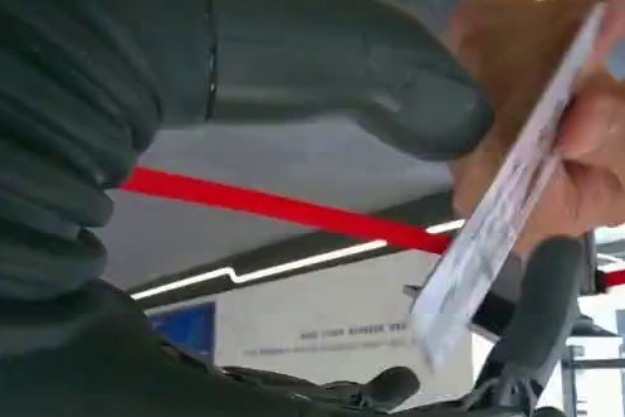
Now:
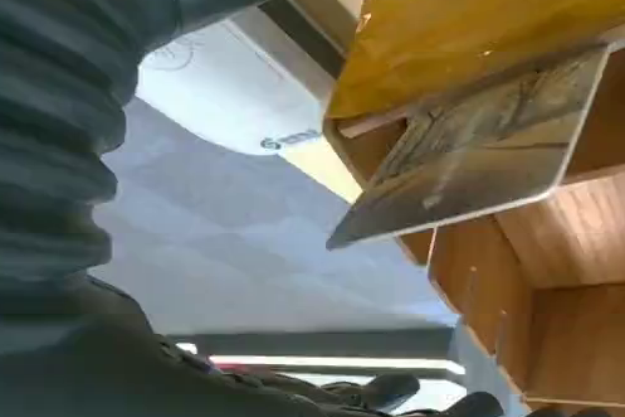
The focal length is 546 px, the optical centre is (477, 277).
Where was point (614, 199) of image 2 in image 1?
out of view
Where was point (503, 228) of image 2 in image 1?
out of view
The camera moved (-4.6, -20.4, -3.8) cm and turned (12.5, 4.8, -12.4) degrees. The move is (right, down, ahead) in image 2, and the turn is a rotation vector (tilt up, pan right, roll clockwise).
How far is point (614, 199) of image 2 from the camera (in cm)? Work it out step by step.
Match in image 1: out of view, so can't triangulate
Estimated depth ≈ 20.8 cm
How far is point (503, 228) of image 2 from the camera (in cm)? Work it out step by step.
Match in image 1: out of view, so can't triangulate
Estimated depth ≈ 24.3 cm
